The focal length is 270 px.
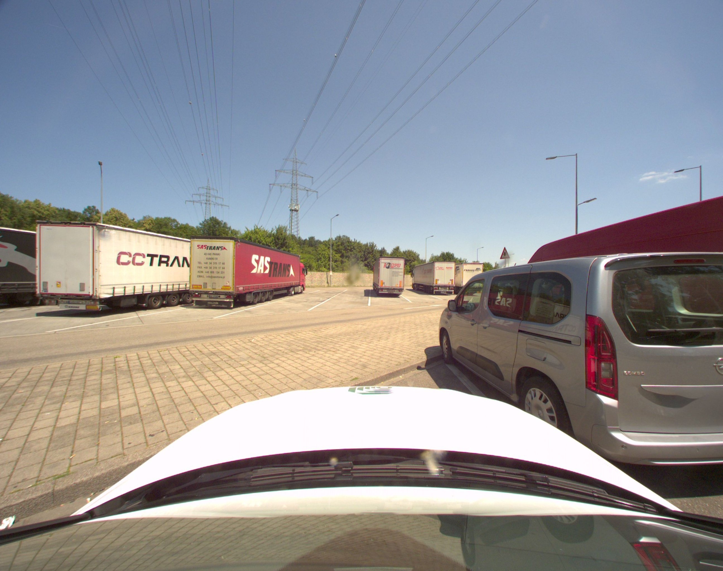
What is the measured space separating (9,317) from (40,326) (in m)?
3.46

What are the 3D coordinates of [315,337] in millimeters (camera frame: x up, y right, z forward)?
(-1367, -1320, 6971)

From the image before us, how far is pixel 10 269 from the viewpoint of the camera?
1344 cm

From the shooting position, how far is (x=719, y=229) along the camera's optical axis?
3.08m

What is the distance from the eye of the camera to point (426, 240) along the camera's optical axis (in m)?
68.8

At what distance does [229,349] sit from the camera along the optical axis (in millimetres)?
5733

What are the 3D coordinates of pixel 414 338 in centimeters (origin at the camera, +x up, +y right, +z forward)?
(-138, 124, 697)

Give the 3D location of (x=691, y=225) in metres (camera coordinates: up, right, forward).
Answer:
(0.72, 4.05, 3.38)

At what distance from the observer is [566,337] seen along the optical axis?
224 centimetres

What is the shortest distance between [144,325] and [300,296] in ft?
51.8

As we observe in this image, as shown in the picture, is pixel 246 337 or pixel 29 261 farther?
pixel 29 261

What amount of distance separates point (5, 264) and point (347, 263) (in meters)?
43.2

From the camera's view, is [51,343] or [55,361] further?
[51,343]

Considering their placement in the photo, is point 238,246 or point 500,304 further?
point 238,246

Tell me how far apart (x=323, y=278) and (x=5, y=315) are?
122 feet

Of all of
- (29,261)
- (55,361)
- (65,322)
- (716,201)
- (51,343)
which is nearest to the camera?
(716,201)

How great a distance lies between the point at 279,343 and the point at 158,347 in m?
2.86

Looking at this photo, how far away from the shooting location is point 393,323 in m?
9.42

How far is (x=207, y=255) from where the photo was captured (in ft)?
49.4

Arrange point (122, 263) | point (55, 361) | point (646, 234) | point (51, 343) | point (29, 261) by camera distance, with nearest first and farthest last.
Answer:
1. point (646, 234)
2. point (55, 361)
3. point (51, 343)
4. point (122, 263)
5. point (29, 261)

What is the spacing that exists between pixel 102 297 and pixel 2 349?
20.0 ft

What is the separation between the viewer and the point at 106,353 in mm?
5902

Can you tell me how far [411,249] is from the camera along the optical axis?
246ft
